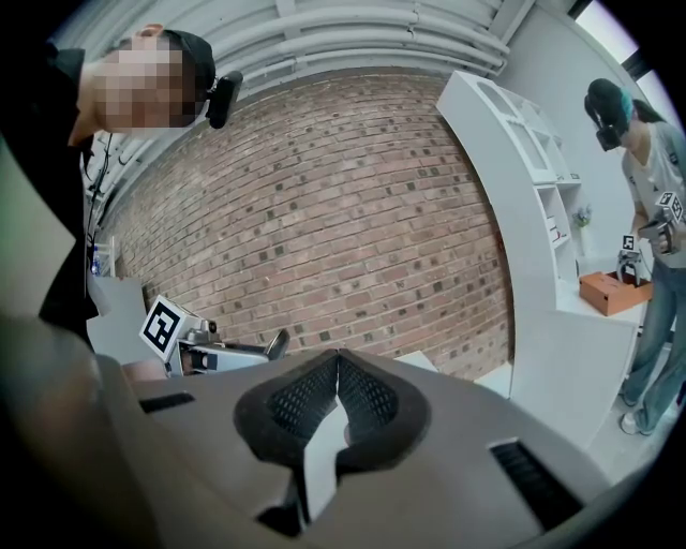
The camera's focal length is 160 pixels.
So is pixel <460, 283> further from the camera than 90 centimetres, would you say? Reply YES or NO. NO
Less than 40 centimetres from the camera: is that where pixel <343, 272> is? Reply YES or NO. NO
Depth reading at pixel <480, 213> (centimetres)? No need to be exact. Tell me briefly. It's 65 centimetres away.
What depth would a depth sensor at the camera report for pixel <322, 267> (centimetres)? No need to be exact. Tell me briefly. It's 67 centimetres away.
